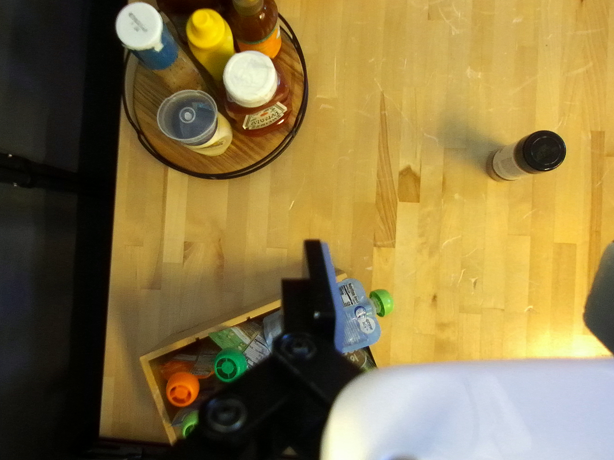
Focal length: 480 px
How long is the spice jar at (x=530, y=157) in actual size?
99 millimeters
What's the z-distance of the round rack from the camera?
625 millimeters
What's the camera's distance to the spice jar at (x=530, y=157)?
510 millimeters
In this image, is the spice jar at (x=530, y=157) narrower than 100 millimeters? Answer yes or no.
yes
